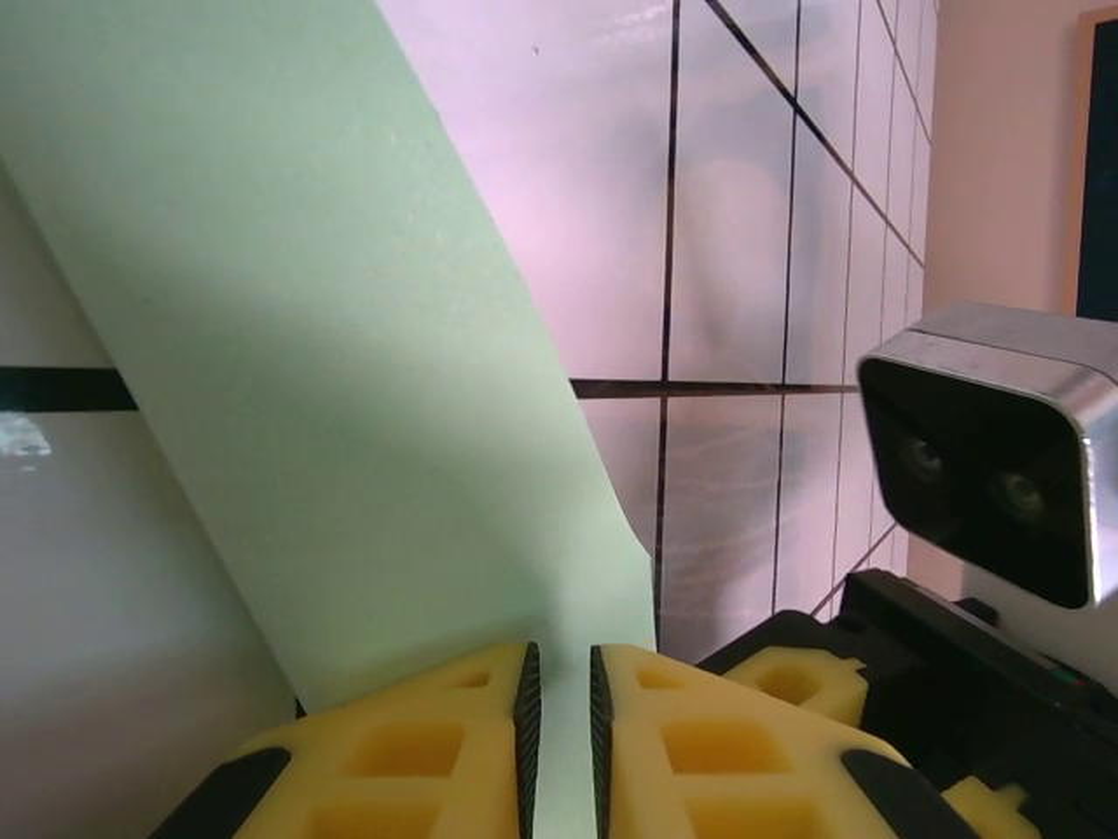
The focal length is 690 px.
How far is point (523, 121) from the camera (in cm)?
11.5
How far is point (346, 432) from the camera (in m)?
0.071
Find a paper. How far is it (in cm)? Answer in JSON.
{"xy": [351, 350], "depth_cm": 7.0}
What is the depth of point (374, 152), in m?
0.071
